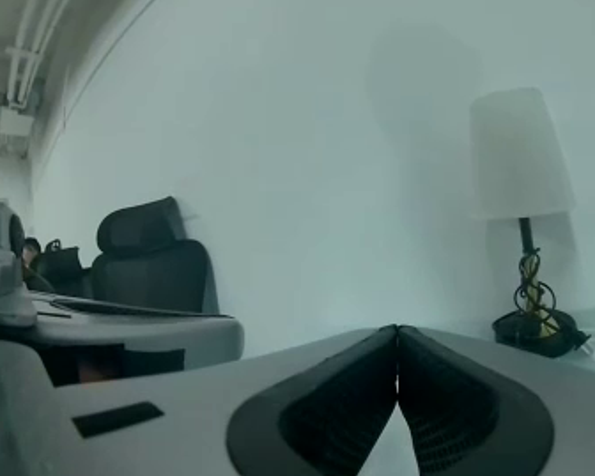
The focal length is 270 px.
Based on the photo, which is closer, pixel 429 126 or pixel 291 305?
pixel 429 126

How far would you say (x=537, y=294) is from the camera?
0.280 metres

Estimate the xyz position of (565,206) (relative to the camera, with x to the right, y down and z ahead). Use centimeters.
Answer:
(31.0, -3.0, 20.9)

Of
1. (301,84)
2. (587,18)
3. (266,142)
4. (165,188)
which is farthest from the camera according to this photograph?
(165,188)

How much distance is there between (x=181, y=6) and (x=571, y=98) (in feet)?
4.308

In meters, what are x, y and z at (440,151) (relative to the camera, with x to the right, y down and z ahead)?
(0.242, -0.153, 0.406)

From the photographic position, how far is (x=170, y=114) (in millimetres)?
899

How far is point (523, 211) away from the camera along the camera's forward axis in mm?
236

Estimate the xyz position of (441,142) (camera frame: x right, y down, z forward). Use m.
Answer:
(0.244, -0.169, 0.401)

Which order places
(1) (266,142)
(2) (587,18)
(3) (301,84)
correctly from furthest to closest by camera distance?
(1) (266,142) > (3) (301,84) > (2) (587,18)

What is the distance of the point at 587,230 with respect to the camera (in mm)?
269

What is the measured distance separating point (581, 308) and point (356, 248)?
0.448 meters

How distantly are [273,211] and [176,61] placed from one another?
71.9 cm

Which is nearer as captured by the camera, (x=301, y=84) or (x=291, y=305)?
(x=301, y=84)

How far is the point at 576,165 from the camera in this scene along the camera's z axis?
0.264 meters

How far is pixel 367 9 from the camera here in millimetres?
444

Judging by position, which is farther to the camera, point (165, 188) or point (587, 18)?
point (165, 188)

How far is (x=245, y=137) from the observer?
2.243ft

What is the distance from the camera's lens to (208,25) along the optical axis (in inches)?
30.16

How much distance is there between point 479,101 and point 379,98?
0.738ft

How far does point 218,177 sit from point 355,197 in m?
0.417

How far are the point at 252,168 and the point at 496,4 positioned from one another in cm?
65.0

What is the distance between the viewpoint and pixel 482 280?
393mm
